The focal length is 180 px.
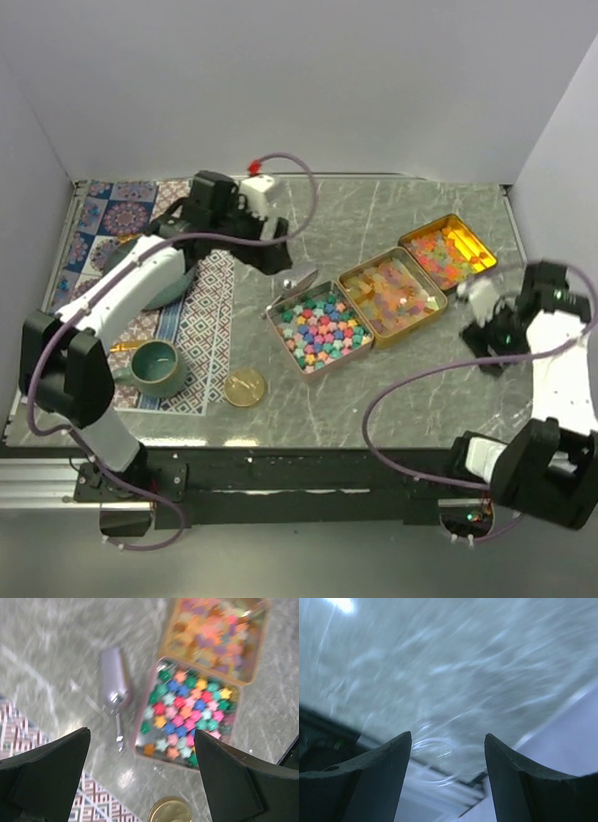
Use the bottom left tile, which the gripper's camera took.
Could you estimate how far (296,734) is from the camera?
43.5 cm

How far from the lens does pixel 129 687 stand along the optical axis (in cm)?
31.6

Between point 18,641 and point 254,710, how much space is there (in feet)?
1.560

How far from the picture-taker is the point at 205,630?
0.364 m

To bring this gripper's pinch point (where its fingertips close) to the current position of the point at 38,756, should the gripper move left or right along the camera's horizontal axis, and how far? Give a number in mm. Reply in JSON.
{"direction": "left", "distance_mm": 46}

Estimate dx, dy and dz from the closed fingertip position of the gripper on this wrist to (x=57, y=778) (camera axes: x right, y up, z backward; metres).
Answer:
(-0.043, -0.019, 0.051)

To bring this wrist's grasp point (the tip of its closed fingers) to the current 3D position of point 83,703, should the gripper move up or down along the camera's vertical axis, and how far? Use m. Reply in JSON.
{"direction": "up", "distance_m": 0.031}

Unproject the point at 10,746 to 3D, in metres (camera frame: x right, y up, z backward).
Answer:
(-0.219, -0.055, -0.286)

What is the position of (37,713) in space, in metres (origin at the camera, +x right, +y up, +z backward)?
(-0.183, -0.004, -0.298)

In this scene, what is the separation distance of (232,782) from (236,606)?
0.425 meters

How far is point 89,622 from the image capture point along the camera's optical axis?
0.324 m

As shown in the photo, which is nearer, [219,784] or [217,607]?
[219,784]

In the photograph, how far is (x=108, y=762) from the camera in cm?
32.3

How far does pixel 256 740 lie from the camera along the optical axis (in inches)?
15.92

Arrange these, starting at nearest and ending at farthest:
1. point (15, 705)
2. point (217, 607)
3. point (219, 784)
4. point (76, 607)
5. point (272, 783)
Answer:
point (272, 783)
point (219, 784)
point (15, 705)
point (76, 607)
point (217, 607)

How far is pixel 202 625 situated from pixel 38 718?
0.347m

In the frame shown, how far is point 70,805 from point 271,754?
449mm

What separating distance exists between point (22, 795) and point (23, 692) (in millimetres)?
278

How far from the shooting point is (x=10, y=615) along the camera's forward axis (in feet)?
0.963

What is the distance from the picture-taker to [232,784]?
82mm

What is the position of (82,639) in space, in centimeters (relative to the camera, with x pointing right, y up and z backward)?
(-11.7, 12.8, -32.0)

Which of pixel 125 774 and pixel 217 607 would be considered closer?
pixel 125 774

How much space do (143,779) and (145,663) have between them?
0.715 feet

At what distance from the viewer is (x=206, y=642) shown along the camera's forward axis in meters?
0.364

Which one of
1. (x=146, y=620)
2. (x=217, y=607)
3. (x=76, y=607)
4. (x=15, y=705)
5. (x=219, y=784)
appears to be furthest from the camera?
(x=217, y=607)

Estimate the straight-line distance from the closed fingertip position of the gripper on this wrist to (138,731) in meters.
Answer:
0.139
